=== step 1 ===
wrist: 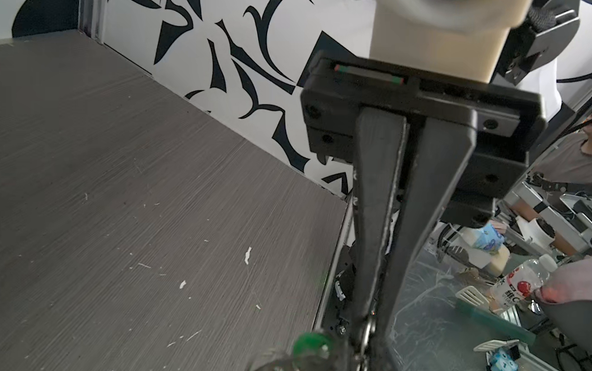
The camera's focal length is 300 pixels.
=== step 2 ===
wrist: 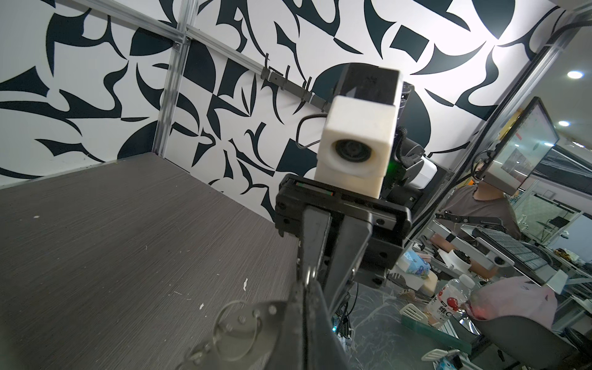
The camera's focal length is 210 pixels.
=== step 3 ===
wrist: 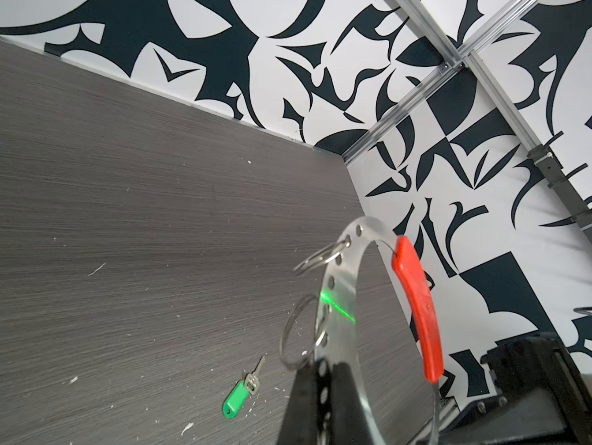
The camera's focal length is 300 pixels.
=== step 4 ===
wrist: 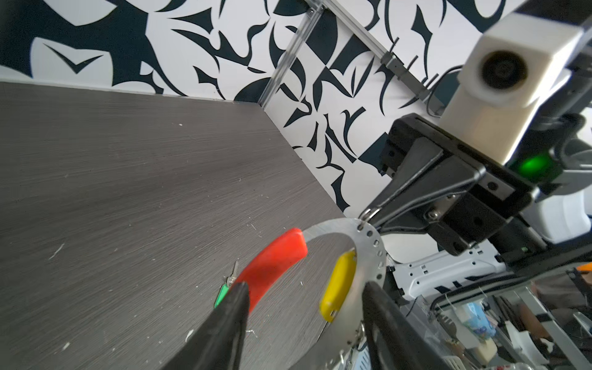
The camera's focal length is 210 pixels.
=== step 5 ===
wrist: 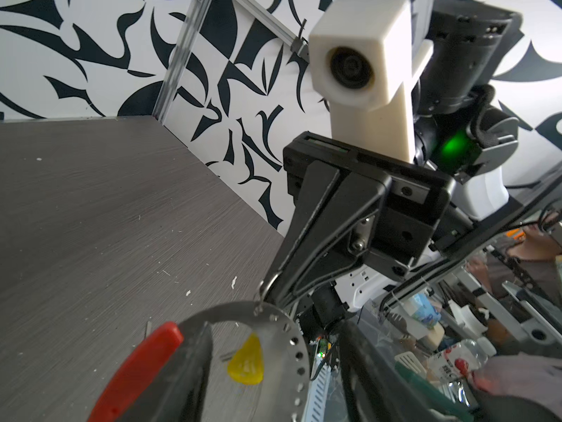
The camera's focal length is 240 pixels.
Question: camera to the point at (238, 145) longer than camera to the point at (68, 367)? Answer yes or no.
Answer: yes

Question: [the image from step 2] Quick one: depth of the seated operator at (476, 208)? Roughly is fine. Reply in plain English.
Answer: From where the picture was taken, the seated operator at (476, 208) is about 1264 millimeters away.

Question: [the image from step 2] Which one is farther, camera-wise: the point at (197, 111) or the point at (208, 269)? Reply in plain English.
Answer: Of the pair the point at (197, 111) and the point at (208, 269), the one farther out is the point at (197, 111).

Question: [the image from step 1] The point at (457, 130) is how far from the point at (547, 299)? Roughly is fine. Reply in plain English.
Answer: The point at (547, 299) and the point at (457, 130) sit about 1459 millimeters from each other.

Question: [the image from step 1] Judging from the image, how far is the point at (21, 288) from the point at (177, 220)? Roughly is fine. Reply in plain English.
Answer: As the crow flies, the point at (21, 288) to the point at (177, 220) is 188 millimeters.

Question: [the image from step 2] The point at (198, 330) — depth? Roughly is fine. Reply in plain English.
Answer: Relative to the camera, the point at (198, 330) sits at a depth of 402 millimeters.

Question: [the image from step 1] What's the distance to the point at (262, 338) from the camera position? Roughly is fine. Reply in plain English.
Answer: Measured from the camera, the point at (262, 338) is 476 millimeters away.

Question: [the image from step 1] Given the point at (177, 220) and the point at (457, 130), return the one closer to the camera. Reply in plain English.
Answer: Of the two, the point at (177, 220) and the point at (457, 130), the one nearest the camera is the point at (457, 130).

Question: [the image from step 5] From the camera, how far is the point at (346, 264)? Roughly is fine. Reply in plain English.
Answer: Seen from the camera, the point at (346, 264) lies at a depth of 152 millimeters.

